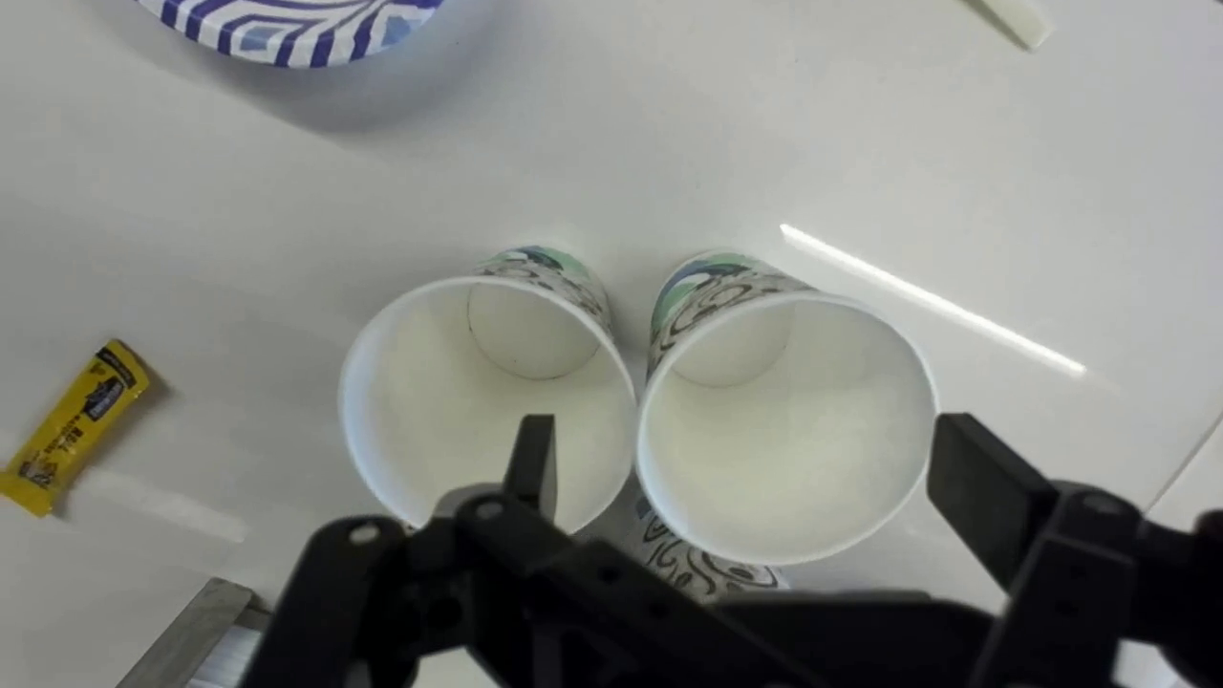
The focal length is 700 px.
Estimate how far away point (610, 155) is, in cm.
28.3
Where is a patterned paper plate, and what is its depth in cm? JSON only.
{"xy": [273, 32], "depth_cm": 23.9}
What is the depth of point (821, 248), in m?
0.294
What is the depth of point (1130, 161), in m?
0.279
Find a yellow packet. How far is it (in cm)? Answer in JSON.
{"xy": [112, 380], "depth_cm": 31.9}
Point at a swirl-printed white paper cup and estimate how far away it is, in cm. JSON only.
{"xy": [485, 350], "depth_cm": 31.4}
